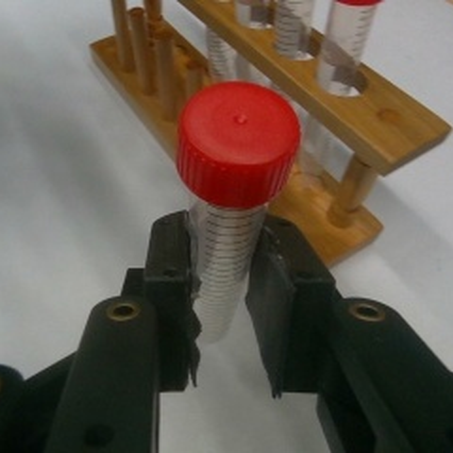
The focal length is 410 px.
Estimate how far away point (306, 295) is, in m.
0.074
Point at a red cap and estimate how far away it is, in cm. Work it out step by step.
Location: (238, 121)
Edges: (232, 205), (244, 83)
Apparent size = √((244 - 232)² + (205 - 83)²) = 123 px
True size ≈ 1.8 cm
Distance from the camera = focal length × true size / apparent size = 410 × 1.8 / 123 = 6.0 cm
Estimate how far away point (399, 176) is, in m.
0.258
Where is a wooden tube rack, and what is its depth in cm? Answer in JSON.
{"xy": [387, 127], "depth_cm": 16.2}
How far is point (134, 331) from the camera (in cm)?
6.6
